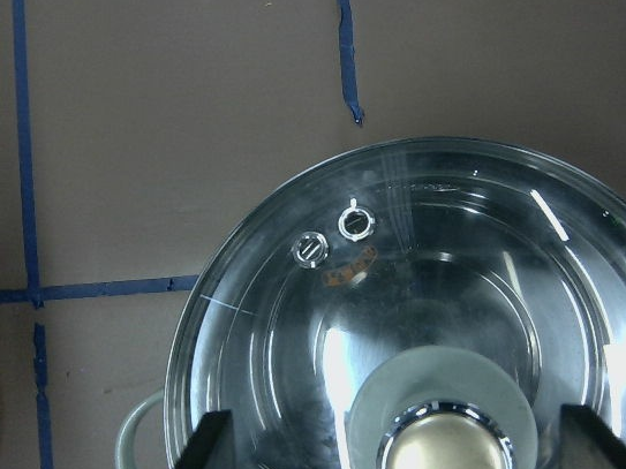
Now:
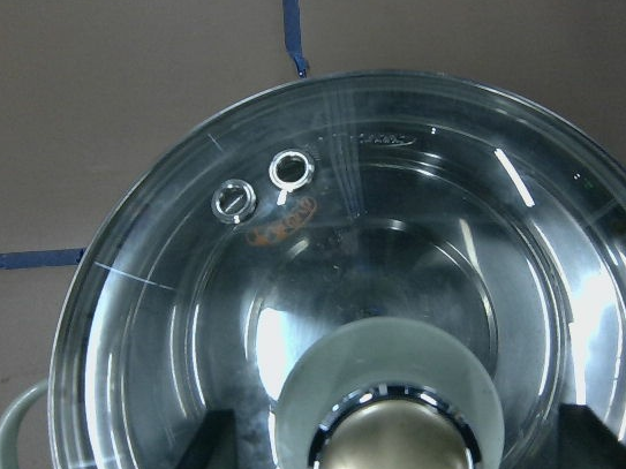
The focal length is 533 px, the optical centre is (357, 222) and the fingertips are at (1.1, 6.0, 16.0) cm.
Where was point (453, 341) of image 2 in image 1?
[493, 366]
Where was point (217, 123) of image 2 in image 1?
[294, 184]
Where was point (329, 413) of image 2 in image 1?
[392, 423]
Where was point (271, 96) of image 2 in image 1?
[337, 161]
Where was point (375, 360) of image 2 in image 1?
[428, 381]
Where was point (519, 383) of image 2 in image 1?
[560, 398]
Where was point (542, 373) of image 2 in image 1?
[582, 390]
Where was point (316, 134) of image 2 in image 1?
[375, 187]
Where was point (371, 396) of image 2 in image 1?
[425, 410]
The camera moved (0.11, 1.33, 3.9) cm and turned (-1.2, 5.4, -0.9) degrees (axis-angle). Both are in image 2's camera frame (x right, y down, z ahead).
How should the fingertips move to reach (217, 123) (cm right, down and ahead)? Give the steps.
Match in image 1: (294, 184)
Lens distortion: small
With the camera's turn undone = (294, 184) rotated by (1.2, -5.4, 0.9) degrees = (243, 171)
Parallax in y = 171 - 123 = 48 px
Pixels from centre = 171 - 222 = -51 px
Depth = (focal length * move down - pixels from centre * move ahead) / parallax = (533 * 1.33 - (-51) * 3.9) / 48 = (708.89 - (-198.9)) / 48 = 907.79 / 48 = 18.9 cm
Right of the camera = (x - centre x) * depth / focal length = (217 - 357) * 18.9 / 533 = -5.0 cm
Down from the camera = (y - centre y) * depth / focal length = (123 - 222) * 18.9 / 533 = -3.5 cm
Offset = (right, down, depth) - fingertips = (-5.0, -3.5, 18.9) - (1.1, 6.0, 16.0) = (-6.1, -9.5, 2.9) cm
Between the fingers? no
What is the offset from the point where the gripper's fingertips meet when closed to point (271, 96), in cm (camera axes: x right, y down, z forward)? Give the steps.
Match in image 1: (337, 161)
Lens distortion: small
With the camera's turn undone = (337, 161) rotated by (1.2, -5.4, 0.9) degrees = (287, 148)
Parallax in y = 148 - 96 = 52 px
Pixels from centre = 148 - 222 = -74 px
Depth = (focal length * move down - pixels from centre * move ahead) / parallax = (533 * 1.33 - (-74) * 3.9) / 52 = (708.89 - (-288.6)) / 52 = 997.49 / 52 = 19.2 cm
Right of the camera = (x - centre x) * depth / focal length = (271 - 357) * 19.2 / 533 = -3.1 cm
Down from the camera = (y - centre y) * depth / focal length = (96 - 222) * 19.2 / 533 = -4.5 cm
Offset = (right, down, depth) - fingertips = (-3.1, -4.5, 19.2) - (1.1, 6.0, 16.0) = (-4.2, -10.5, 3.2) cm
Between the fingers? no
